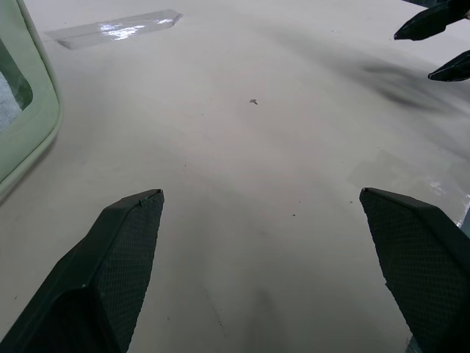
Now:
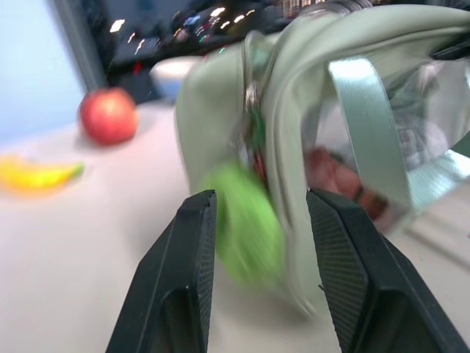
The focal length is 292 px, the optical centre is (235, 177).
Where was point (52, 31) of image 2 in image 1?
out of view
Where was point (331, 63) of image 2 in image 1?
out of view
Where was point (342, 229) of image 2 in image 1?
on the gripper
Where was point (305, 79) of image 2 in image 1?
out of view
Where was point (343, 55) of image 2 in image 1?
out of view
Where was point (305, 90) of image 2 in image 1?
out of view
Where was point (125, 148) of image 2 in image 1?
out of view
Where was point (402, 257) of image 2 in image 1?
on the gripper
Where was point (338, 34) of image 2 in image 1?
out of view
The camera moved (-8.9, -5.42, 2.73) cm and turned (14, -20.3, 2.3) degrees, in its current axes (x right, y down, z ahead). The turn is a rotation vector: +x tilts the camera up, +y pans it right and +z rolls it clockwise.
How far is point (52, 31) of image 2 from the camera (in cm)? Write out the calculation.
Same point in image 1: out of view, so can't triangulate
Estimated depth: about 69.2 cm
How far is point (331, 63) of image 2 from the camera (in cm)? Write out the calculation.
Same point in image 1: out of view, so can't triangulate
Estimated depth: about 12.6 cm
